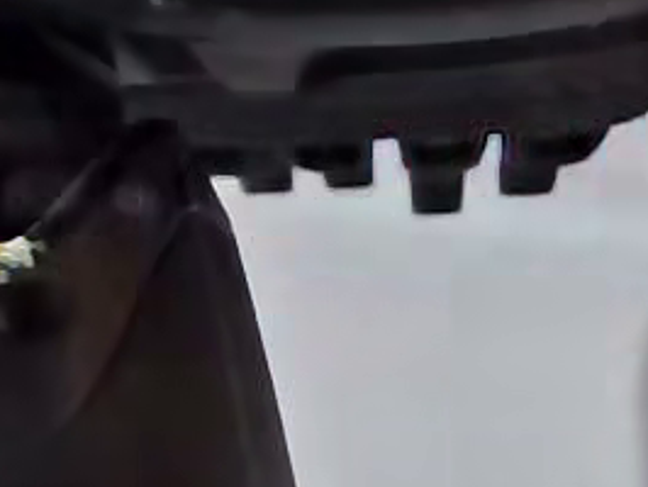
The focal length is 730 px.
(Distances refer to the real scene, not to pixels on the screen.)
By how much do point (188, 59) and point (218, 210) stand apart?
0.02 metres

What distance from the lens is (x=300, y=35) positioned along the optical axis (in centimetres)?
6.2

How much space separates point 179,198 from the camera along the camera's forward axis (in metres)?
0.07

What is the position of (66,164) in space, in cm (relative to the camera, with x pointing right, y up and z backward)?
(-2.3, 0.7, -6.6)

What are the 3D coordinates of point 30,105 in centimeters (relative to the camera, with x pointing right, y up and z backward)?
(-2.6, 1.2, -6.5)

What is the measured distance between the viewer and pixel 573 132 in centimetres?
8.6

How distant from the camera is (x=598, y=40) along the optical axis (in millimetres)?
66

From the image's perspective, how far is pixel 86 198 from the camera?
0.06 meters

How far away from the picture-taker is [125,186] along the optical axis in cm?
6.4

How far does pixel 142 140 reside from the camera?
0.07 metres

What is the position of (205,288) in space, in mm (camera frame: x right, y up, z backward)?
(-11, -4, -69)

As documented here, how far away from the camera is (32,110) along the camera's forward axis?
0.07 meters

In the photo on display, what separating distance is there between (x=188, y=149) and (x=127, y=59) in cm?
1.3

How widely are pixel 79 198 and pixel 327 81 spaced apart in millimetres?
26

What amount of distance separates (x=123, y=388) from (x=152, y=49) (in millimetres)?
30

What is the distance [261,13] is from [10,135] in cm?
2.5

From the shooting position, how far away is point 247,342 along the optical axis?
2.92 inches
